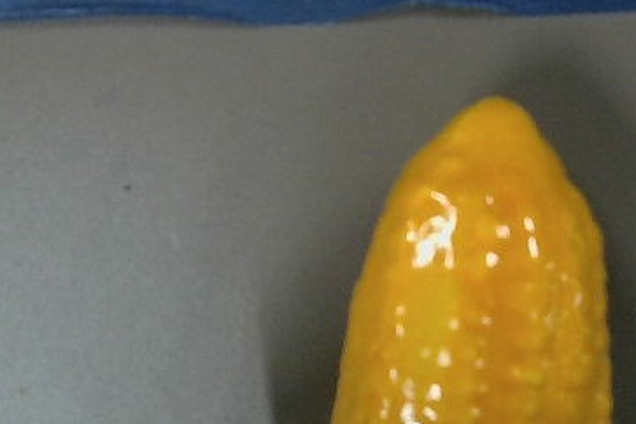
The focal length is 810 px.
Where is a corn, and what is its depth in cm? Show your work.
Location: (463, 417)
Edges: (338, 377), (612, 415)
Size in pixels = sqrt((612 - 338)**2 + (415 - 377)**2) = 277 px
True size ~ 3.9 cm
Depth = focal length * true size / size in pixels = 810 * 3.9 / 277 = 11.4 cm
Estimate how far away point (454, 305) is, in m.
0.104
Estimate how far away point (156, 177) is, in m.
0.134
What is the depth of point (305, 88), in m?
0.131
